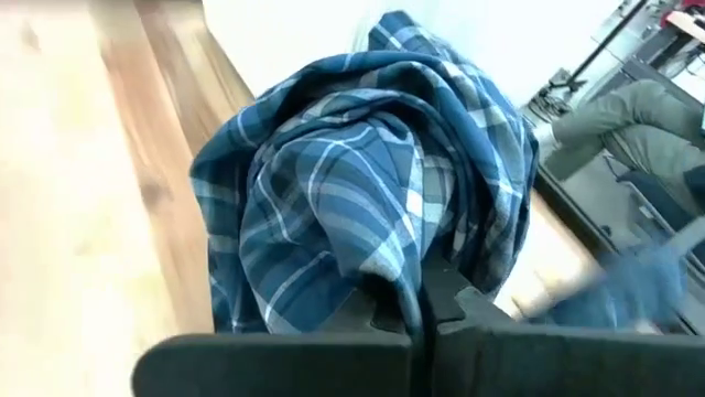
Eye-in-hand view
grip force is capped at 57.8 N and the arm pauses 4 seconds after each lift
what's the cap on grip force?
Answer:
57.8 N
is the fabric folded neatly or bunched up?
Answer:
bunched up
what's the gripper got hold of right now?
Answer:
a blue plaid cloth
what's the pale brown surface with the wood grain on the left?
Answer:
a wooden tabletop
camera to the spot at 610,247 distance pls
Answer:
15.7 inches.
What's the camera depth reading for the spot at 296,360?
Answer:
1.3 inches.
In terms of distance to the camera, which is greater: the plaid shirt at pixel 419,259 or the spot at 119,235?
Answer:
The spot at 119,235.
